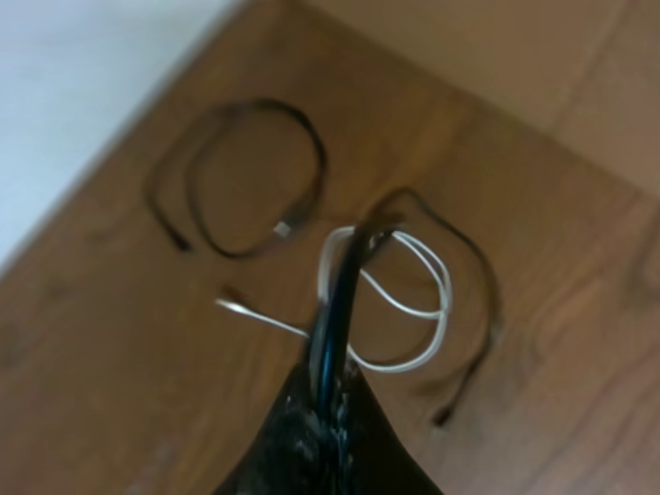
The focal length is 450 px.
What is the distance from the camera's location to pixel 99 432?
0.473 meters

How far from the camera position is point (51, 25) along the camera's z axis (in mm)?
411

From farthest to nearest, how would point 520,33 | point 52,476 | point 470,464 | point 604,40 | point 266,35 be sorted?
point 266,35 > point 52,476 > point 470,464 > point 520,33 > point 604,40

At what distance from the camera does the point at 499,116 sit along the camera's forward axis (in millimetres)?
489

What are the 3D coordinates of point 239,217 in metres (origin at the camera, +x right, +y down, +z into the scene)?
(-0.106, -0.035, 0.519)

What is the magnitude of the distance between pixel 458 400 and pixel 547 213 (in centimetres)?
20.7

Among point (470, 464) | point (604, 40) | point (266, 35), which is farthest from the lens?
point (266, 35)

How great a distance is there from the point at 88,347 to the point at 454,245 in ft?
1.398

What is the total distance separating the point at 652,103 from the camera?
0.349 metres

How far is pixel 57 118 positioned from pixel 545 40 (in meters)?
0.484

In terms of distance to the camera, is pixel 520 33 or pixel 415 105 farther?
pixel 415 105

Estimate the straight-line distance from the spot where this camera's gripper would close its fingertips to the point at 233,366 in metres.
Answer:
0.398

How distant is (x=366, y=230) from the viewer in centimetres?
48.7

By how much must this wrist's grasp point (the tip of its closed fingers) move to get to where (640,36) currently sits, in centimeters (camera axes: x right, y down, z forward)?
(21.8, -18.1, 21.9)

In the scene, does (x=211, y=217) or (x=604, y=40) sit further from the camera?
(x=211, y=217)

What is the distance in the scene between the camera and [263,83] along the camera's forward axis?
0.570 meters

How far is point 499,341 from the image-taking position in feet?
1.415

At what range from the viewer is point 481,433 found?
1.350ft

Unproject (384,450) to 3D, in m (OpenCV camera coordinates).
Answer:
(0.007, 0.028, 0.062)

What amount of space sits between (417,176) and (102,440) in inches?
17.58

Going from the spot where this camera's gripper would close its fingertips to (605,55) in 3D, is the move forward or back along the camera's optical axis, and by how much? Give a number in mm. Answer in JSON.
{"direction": "forward", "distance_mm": 247}

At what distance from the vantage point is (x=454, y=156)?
0.494 m

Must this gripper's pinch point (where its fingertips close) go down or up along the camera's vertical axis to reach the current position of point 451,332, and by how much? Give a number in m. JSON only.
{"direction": "down", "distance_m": 0.048}

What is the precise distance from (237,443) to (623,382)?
14.37 inches

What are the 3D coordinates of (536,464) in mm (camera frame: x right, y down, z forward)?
(182, 190, 397)

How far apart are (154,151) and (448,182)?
36.9 centimetres

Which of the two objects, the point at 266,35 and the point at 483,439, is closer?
the point at 483,439
